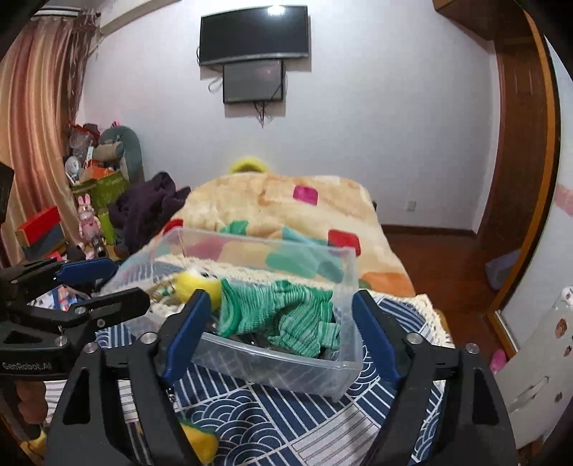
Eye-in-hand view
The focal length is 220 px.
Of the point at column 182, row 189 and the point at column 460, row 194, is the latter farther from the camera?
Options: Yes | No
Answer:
Yes
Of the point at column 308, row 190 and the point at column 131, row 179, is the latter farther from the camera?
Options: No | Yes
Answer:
Yes
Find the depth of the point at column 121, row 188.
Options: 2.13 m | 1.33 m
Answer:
1.33 m
